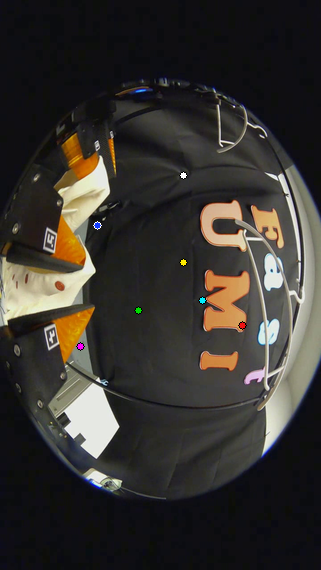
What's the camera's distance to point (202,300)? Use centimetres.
84.1 cm.
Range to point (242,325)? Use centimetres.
76.4 cm.
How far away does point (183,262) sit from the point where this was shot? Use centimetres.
83.9 cm.
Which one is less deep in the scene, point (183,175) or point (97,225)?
Point (183,175).
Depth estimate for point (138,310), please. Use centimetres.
95.8 cm.
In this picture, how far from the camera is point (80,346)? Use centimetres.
105.2 cm.
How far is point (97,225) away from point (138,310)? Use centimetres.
80.0 cm.
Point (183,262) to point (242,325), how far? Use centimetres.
61.9 cm.
